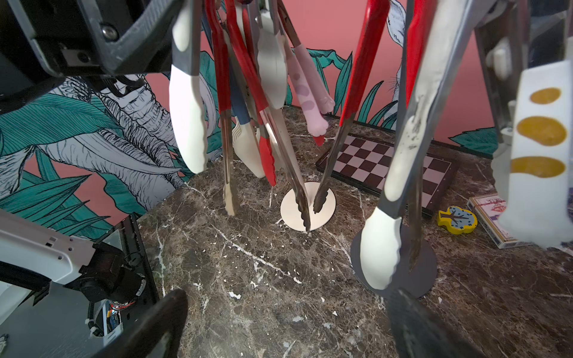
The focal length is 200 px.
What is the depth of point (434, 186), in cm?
40.7
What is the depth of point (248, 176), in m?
0.651
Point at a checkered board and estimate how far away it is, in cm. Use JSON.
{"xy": [365, 155], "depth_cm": 51.5}
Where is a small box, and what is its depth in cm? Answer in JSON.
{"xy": [486, 205], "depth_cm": 36.4}
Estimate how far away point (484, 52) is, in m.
0.104
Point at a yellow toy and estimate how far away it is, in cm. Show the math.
Pixel: (458, 219)
Opposite edges: (452, 233), (461, 208)
Apparent span = sqrt((461 - 452)^2 + (233 - 208)^2) = 27 px
Actual span ≈ 5.0 cm
Distance = focal length * actual span / apparent span = 200 * 5.0 / 27 = 37.0 cm
